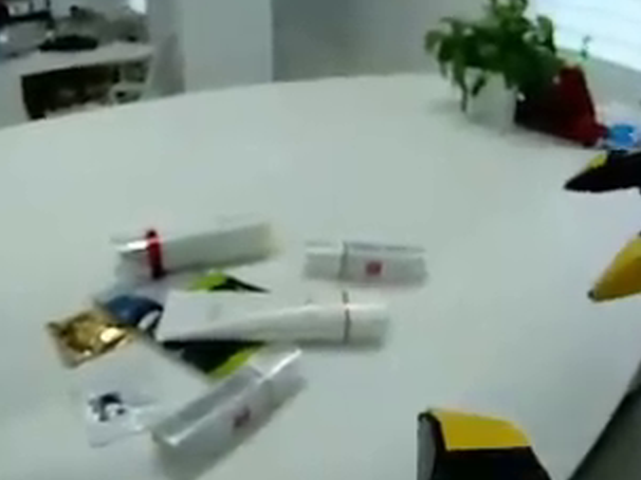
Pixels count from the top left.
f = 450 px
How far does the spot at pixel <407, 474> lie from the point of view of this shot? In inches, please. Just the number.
11
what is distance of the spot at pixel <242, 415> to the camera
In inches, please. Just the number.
11
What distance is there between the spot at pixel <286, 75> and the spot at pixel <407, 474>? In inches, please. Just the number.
161
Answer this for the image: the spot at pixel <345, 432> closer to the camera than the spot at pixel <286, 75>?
yes
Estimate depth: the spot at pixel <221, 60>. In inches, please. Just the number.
114
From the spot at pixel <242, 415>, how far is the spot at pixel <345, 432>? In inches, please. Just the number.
3
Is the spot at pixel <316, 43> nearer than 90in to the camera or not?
no
